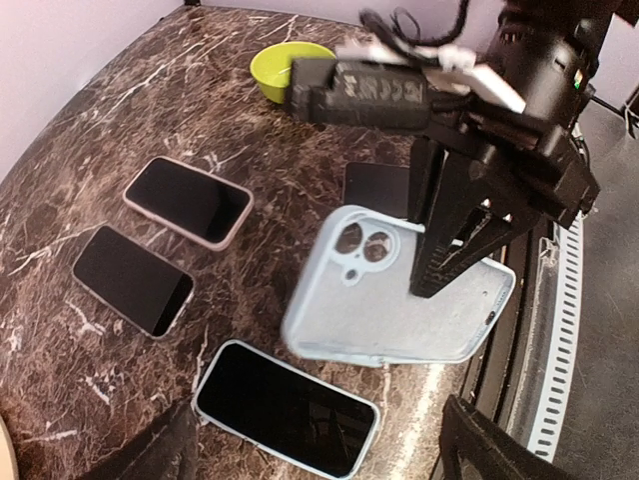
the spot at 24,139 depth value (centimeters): 44.3
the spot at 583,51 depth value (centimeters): 10.3
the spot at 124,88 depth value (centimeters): 47.8
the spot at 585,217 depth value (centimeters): 35.1
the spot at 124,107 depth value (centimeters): 45.4
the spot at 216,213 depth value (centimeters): 34.7
